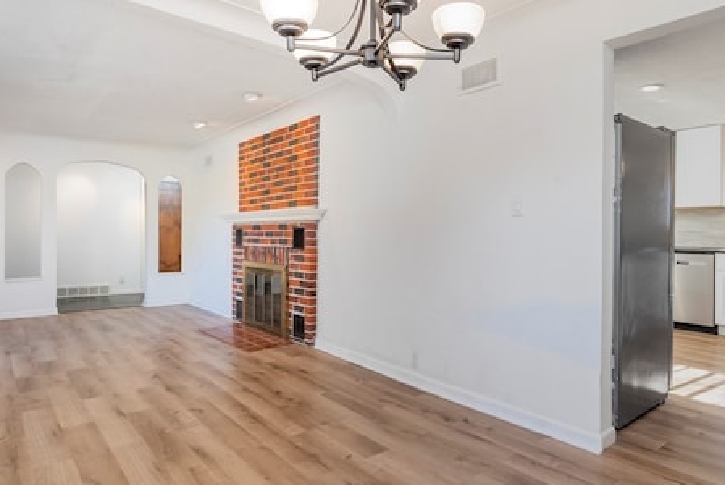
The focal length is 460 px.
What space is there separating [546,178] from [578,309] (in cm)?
75

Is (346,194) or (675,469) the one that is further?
(346,194)

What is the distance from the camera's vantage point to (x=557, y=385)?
8.09 ft

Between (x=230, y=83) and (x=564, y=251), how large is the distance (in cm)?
326

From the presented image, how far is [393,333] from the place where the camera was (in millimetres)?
3639

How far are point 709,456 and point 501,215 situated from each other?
1649mm

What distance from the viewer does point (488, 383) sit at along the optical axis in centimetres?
285

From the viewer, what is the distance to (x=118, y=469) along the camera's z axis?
2.31m

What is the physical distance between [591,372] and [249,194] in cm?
463

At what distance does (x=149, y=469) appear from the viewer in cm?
229

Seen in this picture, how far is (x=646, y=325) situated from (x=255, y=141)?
465cm

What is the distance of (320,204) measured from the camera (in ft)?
14.9

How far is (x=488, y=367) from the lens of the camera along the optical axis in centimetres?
286

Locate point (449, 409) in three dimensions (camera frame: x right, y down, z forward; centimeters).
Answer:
(57, 107, 292)

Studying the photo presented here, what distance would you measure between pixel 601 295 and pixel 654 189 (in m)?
1.04

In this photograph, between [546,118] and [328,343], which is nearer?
[546,118]

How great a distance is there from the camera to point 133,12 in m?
2.77

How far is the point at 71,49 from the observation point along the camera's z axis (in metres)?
3.48

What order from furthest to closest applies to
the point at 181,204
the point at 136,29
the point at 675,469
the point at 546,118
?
the point at 181,204 → the point at 136,29 → the point at 546,118 → the point at 675,469

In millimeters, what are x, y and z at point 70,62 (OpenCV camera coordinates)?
(-2221, -1385, 3752)

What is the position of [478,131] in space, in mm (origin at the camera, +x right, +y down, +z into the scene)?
(756, -711, 2889)

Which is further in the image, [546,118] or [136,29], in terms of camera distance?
[136,29]

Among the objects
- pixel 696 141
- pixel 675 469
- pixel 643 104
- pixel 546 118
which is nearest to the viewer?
pixel 675 469
